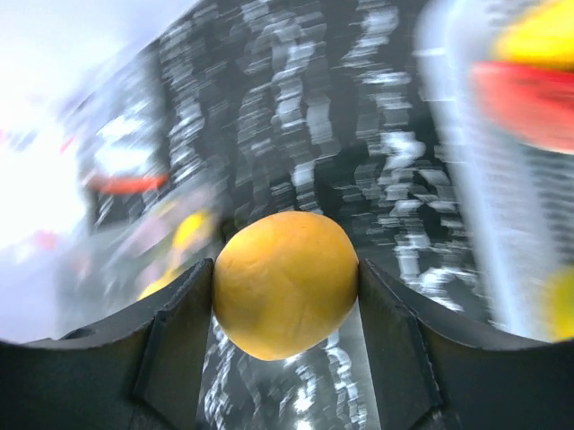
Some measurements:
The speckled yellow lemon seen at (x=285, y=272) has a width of 0.06 m.
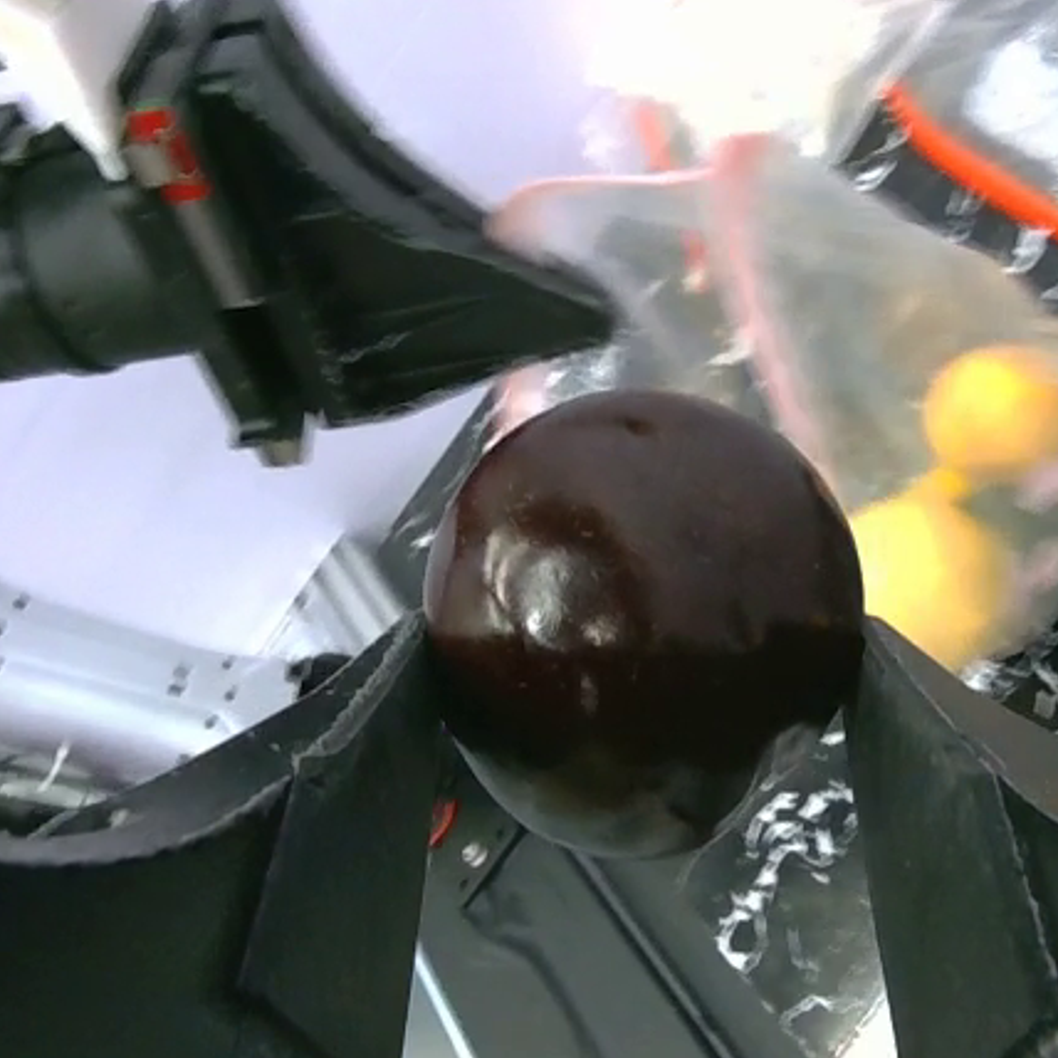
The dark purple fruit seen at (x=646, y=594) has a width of 0.06 m.
